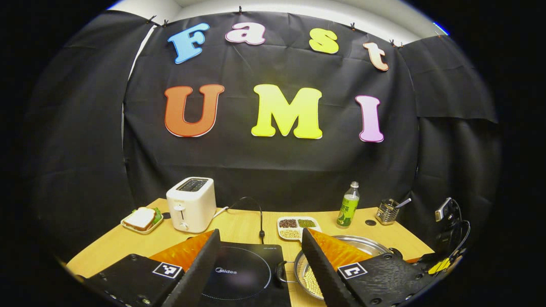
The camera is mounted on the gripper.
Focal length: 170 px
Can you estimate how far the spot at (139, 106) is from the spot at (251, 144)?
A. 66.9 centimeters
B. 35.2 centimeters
A. 66.9 centimeters
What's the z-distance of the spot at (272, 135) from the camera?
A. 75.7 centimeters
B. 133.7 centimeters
A. 75.7 centimeters
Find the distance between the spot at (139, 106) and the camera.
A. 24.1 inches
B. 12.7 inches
A. 24.1 inches
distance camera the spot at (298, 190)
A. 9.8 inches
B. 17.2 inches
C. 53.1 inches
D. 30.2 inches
D. 30.2 inches
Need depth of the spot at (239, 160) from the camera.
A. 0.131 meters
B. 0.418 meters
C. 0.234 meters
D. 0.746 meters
D. 0.746 meters
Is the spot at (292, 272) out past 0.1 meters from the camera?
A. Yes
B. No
A. Yes
